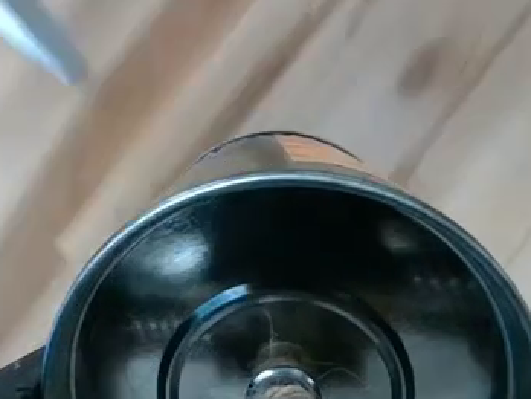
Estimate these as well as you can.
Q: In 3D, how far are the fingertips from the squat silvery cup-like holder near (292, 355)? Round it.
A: ~3 centimeters
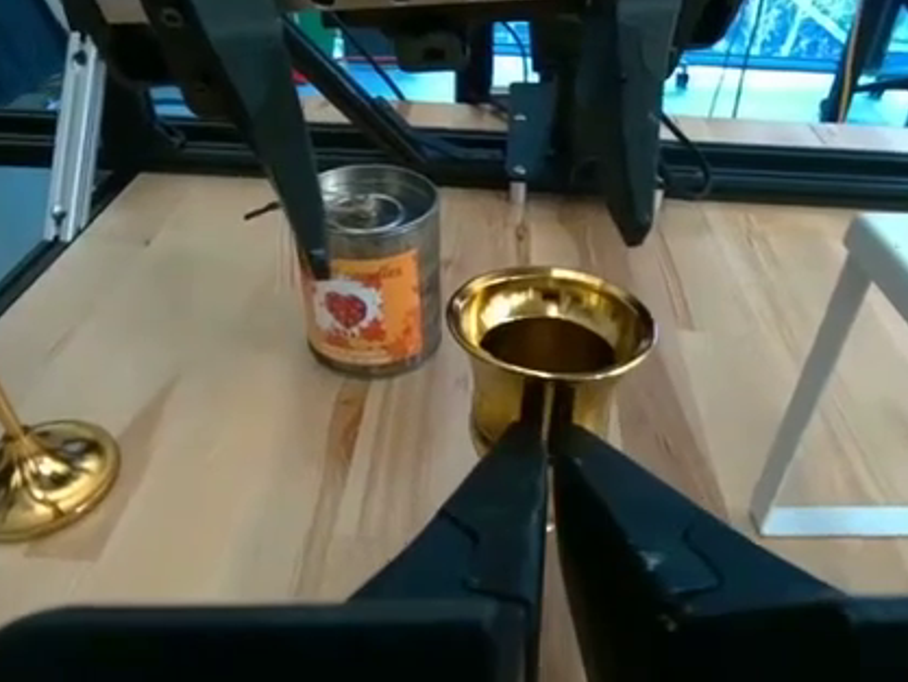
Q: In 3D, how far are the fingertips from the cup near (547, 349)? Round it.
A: ~2 centimeters
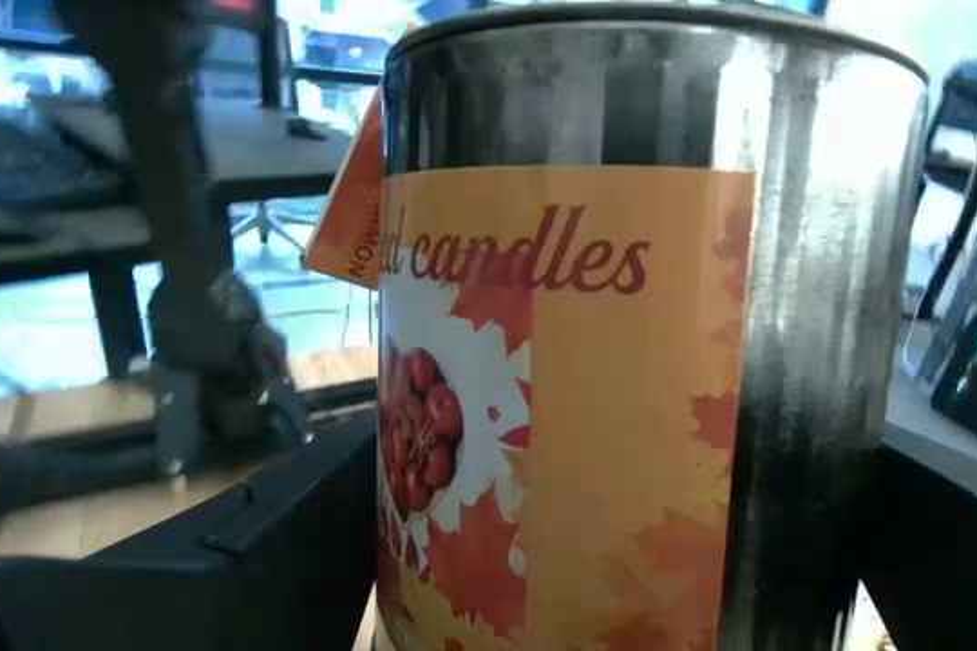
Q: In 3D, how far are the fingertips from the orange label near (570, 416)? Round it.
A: ~5 centimeters
